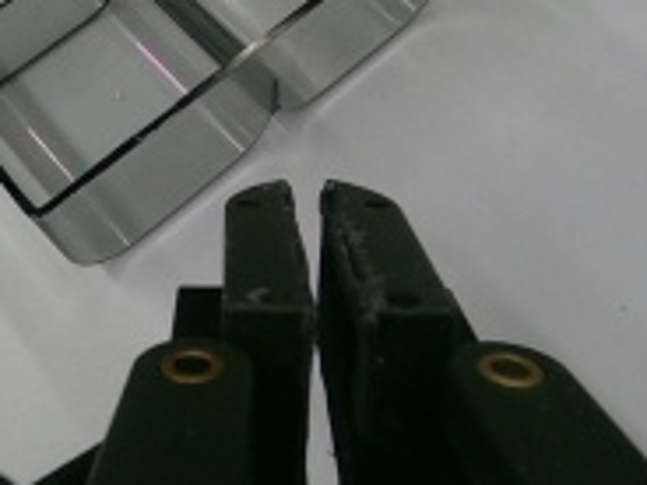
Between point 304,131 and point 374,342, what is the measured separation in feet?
0.420

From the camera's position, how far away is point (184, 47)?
0.656 ft

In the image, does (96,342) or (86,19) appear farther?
(86,19)

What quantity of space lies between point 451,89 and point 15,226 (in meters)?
0.117

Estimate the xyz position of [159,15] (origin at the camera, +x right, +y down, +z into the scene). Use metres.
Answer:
(-0.045, -0.062, 0.203)

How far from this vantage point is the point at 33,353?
0.174 m

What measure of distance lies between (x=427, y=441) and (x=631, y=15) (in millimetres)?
174

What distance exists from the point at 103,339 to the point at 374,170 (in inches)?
3.06

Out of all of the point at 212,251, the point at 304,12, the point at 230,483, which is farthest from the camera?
the point at 212,251

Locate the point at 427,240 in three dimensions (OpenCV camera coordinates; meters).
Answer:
(0.024, -0.001, 0.189)

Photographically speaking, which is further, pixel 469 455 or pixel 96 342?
pixel 96 342

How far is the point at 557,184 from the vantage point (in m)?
0.195

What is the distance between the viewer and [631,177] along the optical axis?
19.7cm

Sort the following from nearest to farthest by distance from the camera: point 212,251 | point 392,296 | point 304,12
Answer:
point 392,296 → point 304,12 → point 212,251

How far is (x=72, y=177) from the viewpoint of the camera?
18.7cm

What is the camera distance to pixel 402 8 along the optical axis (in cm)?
19.5

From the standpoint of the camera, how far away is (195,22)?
0.200 metres

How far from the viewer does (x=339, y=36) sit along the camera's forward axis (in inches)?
7.02

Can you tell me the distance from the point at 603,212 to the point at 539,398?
137 mm

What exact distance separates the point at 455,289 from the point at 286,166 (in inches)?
1.99

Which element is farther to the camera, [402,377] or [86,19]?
[86,19]

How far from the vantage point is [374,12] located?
0.183m

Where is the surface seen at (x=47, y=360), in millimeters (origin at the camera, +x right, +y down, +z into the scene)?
(-64, 27, 173)
